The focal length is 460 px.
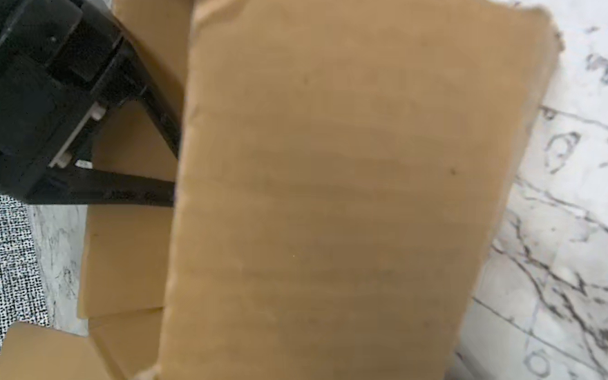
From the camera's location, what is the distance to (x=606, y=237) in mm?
106

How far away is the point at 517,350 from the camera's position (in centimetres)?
12.0

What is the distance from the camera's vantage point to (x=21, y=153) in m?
0.14

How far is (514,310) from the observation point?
12.0cm

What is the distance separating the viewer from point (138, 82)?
0.523 feet

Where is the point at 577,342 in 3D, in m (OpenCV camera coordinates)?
(0.063, 0.033, 0.111)

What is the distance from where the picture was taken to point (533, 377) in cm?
11.8

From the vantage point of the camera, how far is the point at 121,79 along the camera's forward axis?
15.4cm

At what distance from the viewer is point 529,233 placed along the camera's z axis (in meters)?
0.12

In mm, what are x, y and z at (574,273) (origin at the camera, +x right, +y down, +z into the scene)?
(62, 18, 111)

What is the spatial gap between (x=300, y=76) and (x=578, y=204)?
0.08 metres

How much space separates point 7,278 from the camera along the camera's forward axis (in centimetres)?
47.6

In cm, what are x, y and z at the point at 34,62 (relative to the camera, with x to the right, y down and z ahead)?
(-7.9, -3.5, 13.2)
